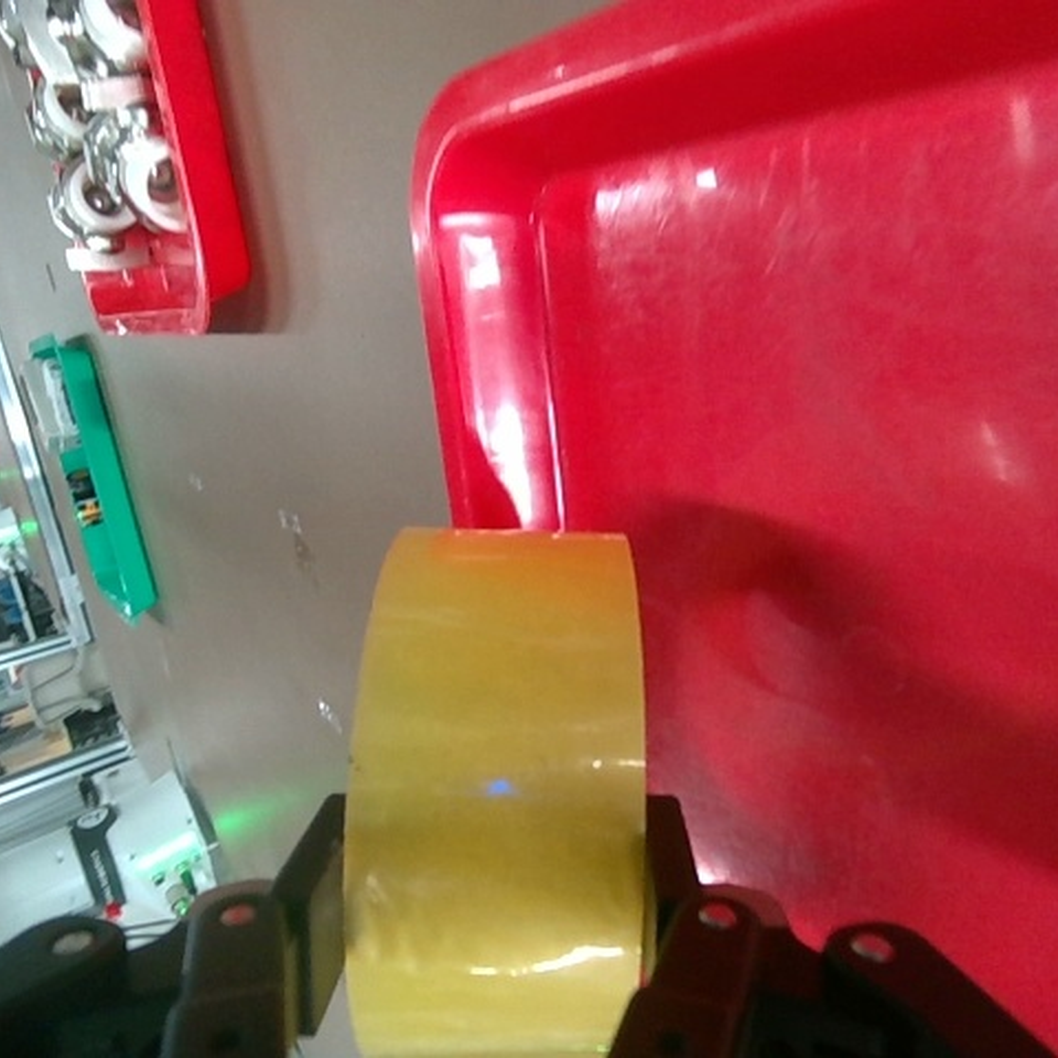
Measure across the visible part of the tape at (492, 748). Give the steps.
Actual size: about 4.8 cm
Opposite edges: (349, 793), (644, 793)
Size in the image = 644 - 349 = 295 px
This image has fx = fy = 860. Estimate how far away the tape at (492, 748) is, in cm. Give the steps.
Distance = focal length * actual size / size in the image = 860 * 4.8 / 295 = 14.0 cm
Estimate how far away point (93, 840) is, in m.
1.098
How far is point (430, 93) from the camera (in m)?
0.275
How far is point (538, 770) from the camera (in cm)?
14.0
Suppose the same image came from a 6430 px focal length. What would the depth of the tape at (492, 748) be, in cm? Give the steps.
Distance = focal length * actual size / size in the image = 6430 * 4.8 / 295 = 104.6 cm
